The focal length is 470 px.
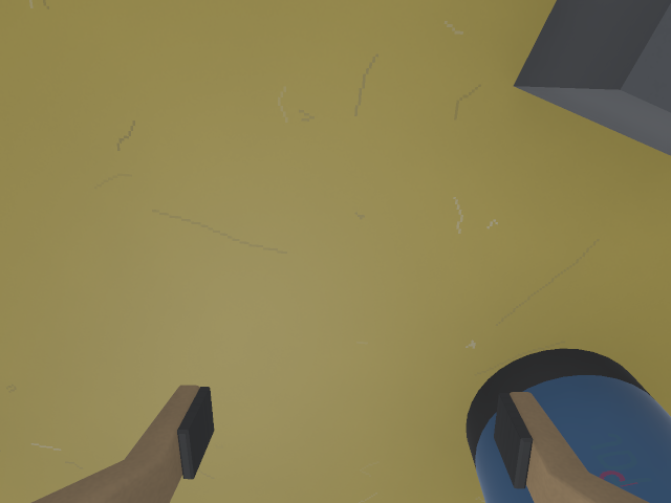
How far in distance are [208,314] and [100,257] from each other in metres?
0.04

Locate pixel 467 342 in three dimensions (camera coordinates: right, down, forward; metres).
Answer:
(0.043, 0.030, 0.156)

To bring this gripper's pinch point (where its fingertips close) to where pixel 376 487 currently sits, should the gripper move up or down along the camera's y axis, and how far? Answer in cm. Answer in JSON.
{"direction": "down", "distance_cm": 5.4}

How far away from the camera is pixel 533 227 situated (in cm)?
14.2

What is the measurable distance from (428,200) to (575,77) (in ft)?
0.18

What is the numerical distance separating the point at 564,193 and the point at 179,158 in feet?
0.37

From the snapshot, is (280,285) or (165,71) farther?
(280,285)

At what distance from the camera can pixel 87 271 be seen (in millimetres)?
154

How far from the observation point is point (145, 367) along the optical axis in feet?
0.54

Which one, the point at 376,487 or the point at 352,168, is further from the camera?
the point at 376,487

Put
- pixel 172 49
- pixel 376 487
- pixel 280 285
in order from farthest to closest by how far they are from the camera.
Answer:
pixel 376 487 > pixel 280 285 > pixel 172 49

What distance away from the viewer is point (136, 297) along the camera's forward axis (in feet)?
0.51

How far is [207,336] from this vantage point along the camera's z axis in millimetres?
160

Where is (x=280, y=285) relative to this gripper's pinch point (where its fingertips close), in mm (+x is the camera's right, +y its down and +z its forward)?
(-21, -24, 49)

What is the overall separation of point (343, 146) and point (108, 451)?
144 mm

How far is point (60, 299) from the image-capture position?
0.16m

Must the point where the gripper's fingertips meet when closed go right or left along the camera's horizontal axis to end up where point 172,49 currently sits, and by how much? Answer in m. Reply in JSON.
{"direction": "left", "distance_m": 0.048}

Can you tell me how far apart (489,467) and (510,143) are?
0.10 meters

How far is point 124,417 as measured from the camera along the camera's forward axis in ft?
0.57

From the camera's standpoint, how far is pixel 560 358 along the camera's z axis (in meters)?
0.15

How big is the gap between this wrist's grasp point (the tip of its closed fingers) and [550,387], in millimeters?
70

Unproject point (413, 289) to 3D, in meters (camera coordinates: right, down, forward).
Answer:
(0.025, 0.012, 0.151)

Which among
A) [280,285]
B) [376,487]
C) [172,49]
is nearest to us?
[172,49]

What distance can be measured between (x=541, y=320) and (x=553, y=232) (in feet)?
0.10

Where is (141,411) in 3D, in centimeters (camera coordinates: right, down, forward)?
(-7.1, 5.8, 17.2)

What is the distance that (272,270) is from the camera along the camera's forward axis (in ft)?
0.49
